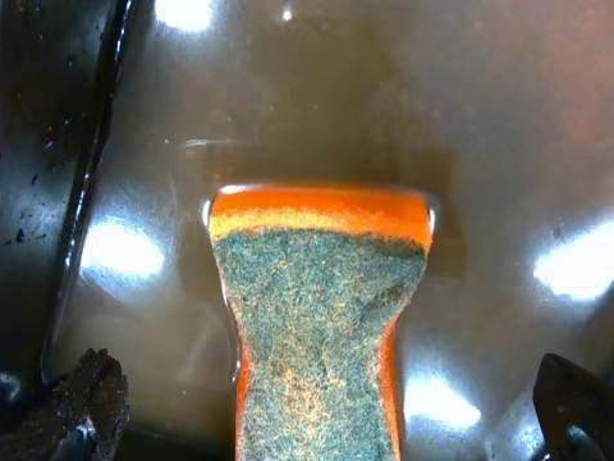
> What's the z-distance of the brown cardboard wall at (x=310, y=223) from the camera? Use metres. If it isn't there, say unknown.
unknown
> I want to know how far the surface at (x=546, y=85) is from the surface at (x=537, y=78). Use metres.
Just about 0.003 m.
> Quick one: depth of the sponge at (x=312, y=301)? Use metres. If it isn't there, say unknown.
Approximately 0.101 m.
